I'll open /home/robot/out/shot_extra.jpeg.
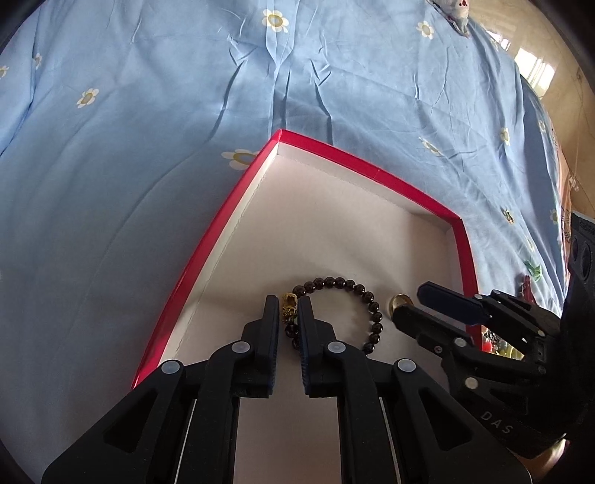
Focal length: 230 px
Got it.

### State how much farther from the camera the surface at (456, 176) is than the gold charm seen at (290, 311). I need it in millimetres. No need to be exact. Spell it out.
one hundred forty-eight millimetres

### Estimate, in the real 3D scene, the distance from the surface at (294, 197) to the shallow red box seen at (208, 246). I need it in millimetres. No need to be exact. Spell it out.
eighty-seven millimetres

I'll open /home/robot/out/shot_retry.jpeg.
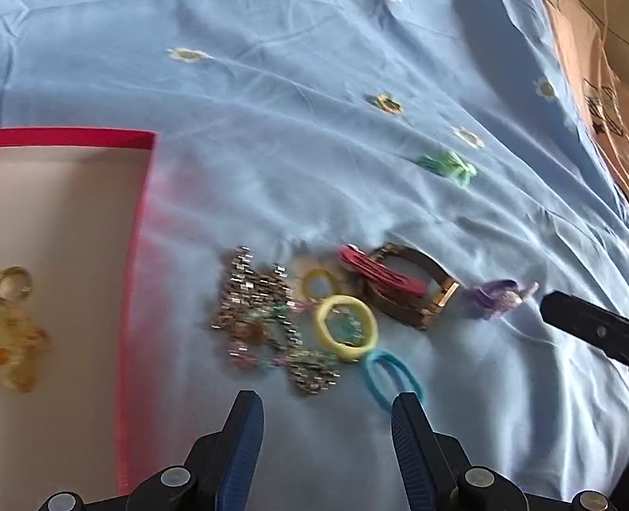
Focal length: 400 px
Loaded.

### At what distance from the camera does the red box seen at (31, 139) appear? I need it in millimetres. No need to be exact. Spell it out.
two hundred nineteen millimetres

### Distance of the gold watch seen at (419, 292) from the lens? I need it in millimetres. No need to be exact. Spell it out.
two hundred twenty-nine millimetres

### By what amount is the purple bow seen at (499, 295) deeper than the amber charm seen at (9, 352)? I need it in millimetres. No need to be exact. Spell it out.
one hundred eighteen millimetres

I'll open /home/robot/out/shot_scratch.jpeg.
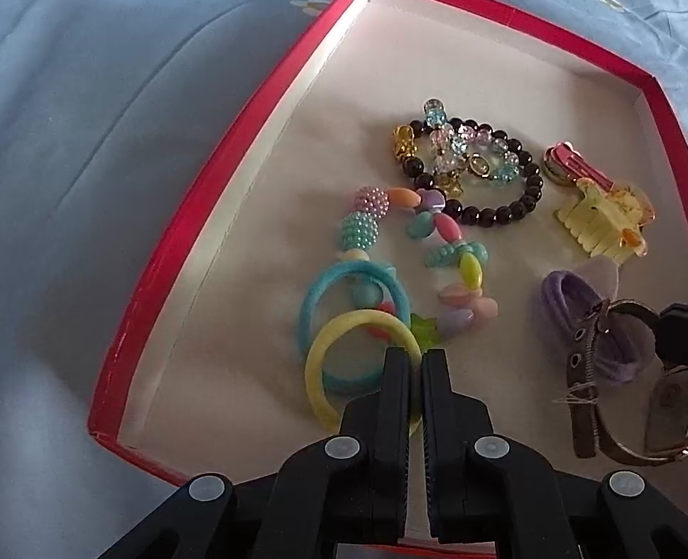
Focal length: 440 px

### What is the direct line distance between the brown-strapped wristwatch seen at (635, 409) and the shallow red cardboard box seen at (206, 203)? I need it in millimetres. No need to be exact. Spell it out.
one hundred sixty-five millimetres

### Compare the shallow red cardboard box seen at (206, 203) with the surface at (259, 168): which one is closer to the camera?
the shallow red cardboard box seen at (206, 203)

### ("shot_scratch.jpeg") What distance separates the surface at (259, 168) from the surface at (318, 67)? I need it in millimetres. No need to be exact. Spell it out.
seventy-one millimetres

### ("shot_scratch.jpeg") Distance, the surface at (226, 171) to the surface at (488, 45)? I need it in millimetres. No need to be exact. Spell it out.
one hundred ninety-eight millimetres

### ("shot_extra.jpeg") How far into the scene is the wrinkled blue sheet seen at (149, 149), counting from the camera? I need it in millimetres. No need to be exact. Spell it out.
one hundred eighty-eight millimetres

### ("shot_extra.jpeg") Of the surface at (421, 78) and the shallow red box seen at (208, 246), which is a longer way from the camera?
the surface at (421, 78)

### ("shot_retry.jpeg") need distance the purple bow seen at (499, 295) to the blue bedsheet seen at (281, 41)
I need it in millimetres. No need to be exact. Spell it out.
three hundred eighty-three millimetres

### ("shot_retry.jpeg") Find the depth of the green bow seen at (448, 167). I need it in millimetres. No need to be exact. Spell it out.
three hundred twenty-six millimetres

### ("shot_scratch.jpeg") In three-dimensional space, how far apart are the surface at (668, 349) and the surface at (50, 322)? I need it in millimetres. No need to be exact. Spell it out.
two hundred fifteen millimetres

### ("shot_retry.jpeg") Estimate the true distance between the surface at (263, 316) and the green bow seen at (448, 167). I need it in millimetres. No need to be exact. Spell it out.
two hundred seventeen millimetres

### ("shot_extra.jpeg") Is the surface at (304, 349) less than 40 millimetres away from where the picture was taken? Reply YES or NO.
NO

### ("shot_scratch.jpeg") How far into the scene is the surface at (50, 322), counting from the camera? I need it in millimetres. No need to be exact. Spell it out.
one hundred twenty-six millimetres

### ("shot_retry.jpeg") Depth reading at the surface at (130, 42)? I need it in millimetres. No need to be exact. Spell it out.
three hundred fifty-eight millimetres

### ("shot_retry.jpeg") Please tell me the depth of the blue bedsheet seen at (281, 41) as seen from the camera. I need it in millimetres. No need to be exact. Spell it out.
four hundred thirty-five millimetres

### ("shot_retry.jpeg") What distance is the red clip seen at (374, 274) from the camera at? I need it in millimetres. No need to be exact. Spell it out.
two hundred thirty-six millimetres

